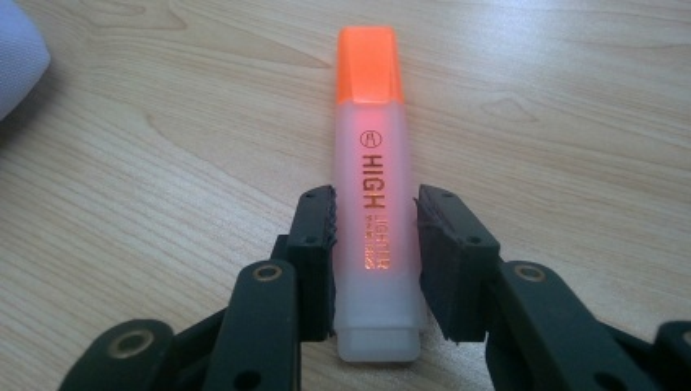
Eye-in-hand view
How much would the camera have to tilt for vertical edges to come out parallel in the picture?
63°
